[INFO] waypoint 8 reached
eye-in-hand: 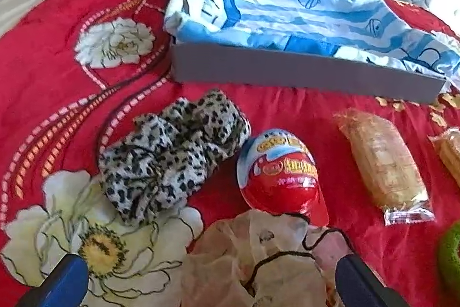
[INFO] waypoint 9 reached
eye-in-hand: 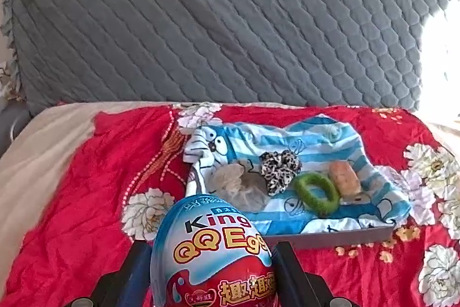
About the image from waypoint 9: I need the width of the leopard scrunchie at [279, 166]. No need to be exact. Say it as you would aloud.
Six centimetres

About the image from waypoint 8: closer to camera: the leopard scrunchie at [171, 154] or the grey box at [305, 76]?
The leopard scrunchie

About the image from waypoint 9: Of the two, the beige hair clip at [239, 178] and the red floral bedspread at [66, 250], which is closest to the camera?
The red floral bedspread

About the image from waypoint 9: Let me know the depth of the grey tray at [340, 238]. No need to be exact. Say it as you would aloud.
Thirty-nine centimetres

